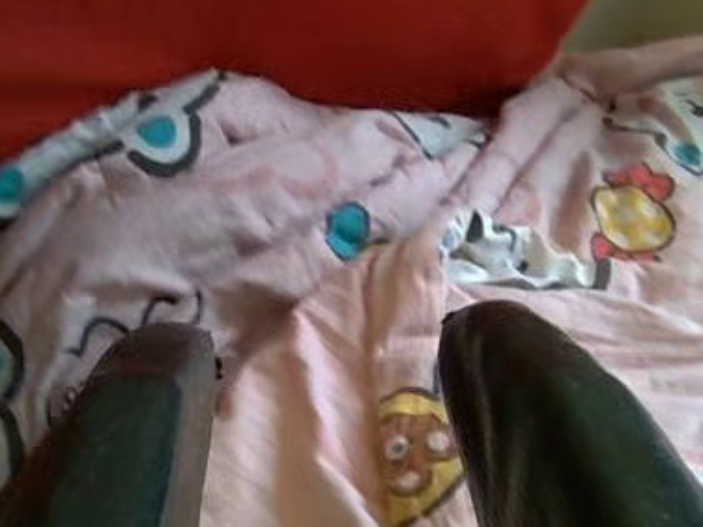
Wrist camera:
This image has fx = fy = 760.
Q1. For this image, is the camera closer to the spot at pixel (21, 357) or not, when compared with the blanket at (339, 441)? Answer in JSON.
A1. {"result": false}

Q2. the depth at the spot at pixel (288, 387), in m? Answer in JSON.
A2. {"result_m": 0.386}

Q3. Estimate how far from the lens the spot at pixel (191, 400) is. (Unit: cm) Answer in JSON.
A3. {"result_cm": 7.7}

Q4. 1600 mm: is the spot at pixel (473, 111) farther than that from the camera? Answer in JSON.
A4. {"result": false}

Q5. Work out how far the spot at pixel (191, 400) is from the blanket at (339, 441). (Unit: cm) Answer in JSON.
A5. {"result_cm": 29.4}

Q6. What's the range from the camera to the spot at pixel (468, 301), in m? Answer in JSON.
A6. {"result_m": 0.454}

